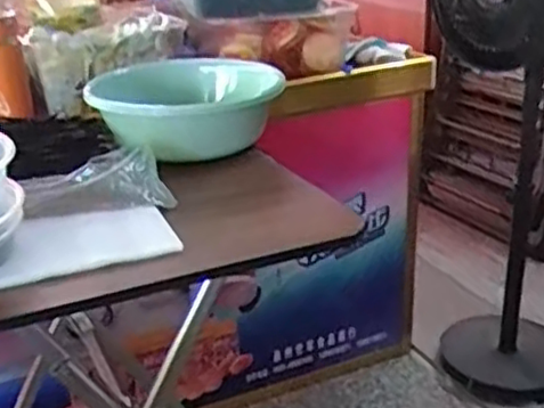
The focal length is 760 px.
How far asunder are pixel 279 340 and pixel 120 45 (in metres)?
0.71

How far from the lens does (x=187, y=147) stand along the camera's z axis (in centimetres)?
103.0

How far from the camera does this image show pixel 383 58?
62.45 inches

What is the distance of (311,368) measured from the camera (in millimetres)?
1720

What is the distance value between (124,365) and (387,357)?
625 millimetres

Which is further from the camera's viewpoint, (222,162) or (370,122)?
(370,122)

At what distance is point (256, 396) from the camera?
1.66m

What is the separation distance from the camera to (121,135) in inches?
43.17

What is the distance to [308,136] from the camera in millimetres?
1619

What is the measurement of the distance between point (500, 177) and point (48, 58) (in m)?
1.72

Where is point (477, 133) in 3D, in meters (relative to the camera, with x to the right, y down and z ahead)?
(0.670, -0.229, 2.523)

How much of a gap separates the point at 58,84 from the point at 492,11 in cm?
78.7

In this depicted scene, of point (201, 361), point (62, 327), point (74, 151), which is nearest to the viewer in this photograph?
point (74, 151)

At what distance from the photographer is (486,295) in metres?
2.02

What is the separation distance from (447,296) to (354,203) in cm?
53.2

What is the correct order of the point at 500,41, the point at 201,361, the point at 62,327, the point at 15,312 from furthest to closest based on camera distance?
the point at 201,361 → the point at 500,41 → the point at 62,327 → the point at 15,312

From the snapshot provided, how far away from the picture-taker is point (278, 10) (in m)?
1.44

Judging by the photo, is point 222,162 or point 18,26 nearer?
point 222,162

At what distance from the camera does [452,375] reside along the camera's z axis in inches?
68.29

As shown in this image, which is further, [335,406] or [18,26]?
[335,406]

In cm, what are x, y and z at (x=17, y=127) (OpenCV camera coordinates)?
(-34.3, -10.4, 101.2)

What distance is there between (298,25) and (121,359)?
2.422ft

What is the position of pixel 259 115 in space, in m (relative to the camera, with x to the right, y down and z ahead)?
(-0.018, -0.128, 1.105)
